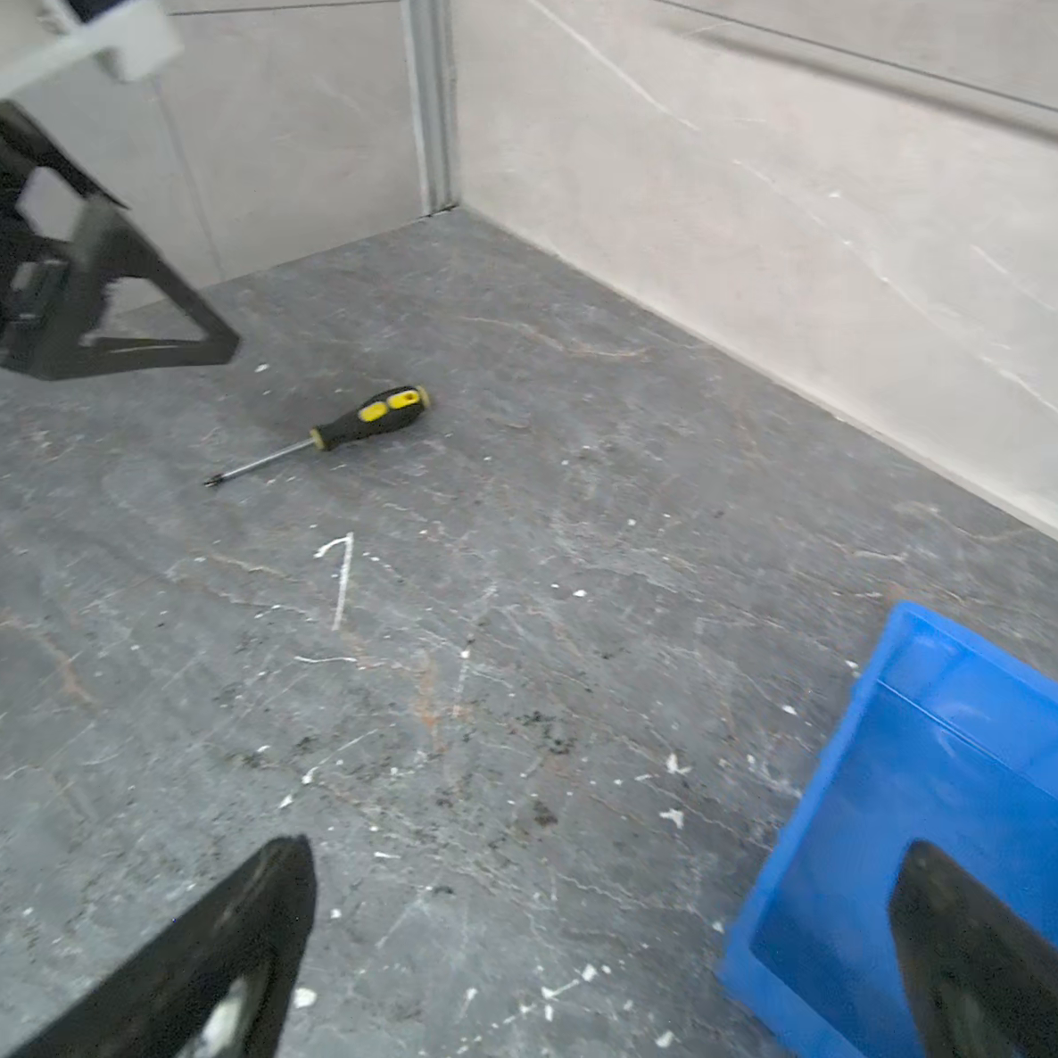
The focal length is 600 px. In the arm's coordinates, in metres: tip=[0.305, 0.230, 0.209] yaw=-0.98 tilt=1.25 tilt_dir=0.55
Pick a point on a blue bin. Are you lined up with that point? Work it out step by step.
Blue bin: pixel (971, 758)
Going straight down, the gripper lands at: (548, 1034)
Error right in the picture ~ 0.219 m
Error up in the picture ~ 0.106 m
Picture right, in the arm's axes = (cos(yaw), sin(yaw)) = (cos(-0.98), sin(-0.98)) = (0.557, -0.830)
Picture up, in the arm's axes = (-sin(yaw), cos(yaw)) = (0.830, 0.557)
Move = error right * picture right + error up * picture up = 0.219 * (0.557, -0.830) + 0.106 * (0.830, 0.557) = (0.210, -0.123) m
Goal = tip + move = (0.305, 0.230) + (0.210, -0.123) = (0.515, 0.107) m
Distance to move = sqrt(0.210**2 + (-0.123)**2) = 0.243 m
Lined up (within 0.02 m)? 0.243 >= 0.02, so no
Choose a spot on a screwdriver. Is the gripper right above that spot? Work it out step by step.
Screwdriver: pixel (388, 409)
Going straight down, the gripper lands at: (548, 1034)
Error right in the picture ~ -0.136 m
Error up in the picture ~ 0.331 m
Picture right, in the arm's axes = (cos(yaw), sin(yaw)) = (cos(-0.98), sin(-0.98)) = (0.557, -0.830)
Picture up, in the arm's axes = (-sin(yaw), cos(yaw)) = (0.830, 0.557)
Move = error right * picture right + error up * picture up = -0.136 * (0.557, -0.830) + 0.331 * (0.830, 0.557) = (0.199, 0.297) m
Goal = tip + move = (0.305, 0.230) + (0.199, 0.297) = (0.504, 0.527) m
Distance to move = sqrt(0.199**2 + 0.297**2) = 0.358 m
Lined up (within 0.02 m)? 0.358 >= 0.02, so no
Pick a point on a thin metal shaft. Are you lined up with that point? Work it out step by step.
Thin metal shaft: pixel (299, 446)
Going straight down, the gripper lands at: (548, 1034)
Error right in the picture ~ -0.196 m
Error up in the picture ~ 0.308 m
Picture right, in the arm's axes = (cos(yaw), sin(yaw)) = (cos(-0.98), sin(-0.98)) = (0.557, -0.830)
Picture up, in the arm's axes = (-sin(yaw), cos(yaw)) = (0.830, 0.557)
Move = error right * picture right + error up * picture up = -0.196 * (0.557, -0.830) + 0.308 * (0.830, 0.557) = (0.146, 0.334) m
Goal = tip + move = (0.305, 0.230) + (0.146, 0.334) = (0.451, 0.564) m
Distance to move = sqrt(0.146**2 + 0.334**2) = 0.365 m
Lined up (within 0.02 m)? 0.365 >= 0.02, so no
